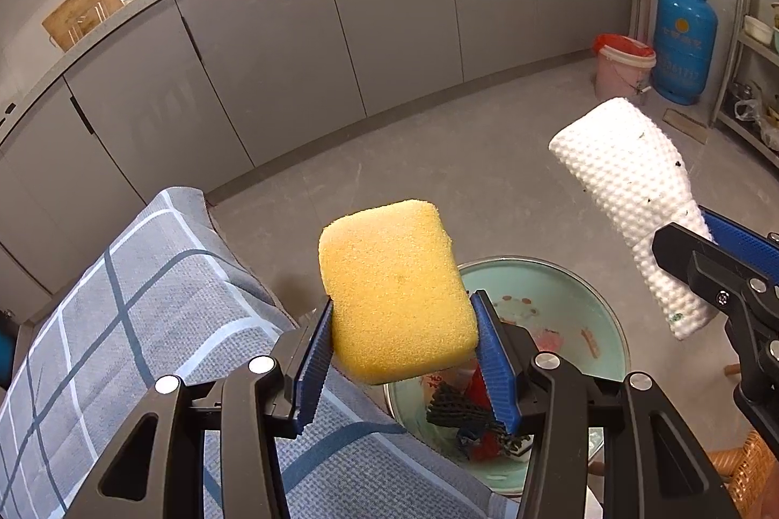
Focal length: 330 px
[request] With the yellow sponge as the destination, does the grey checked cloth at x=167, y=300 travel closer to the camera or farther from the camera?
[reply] Closer
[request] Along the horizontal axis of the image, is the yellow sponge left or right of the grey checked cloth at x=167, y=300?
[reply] Right
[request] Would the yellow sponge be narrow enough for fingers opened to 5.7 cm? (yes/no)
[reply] Yes
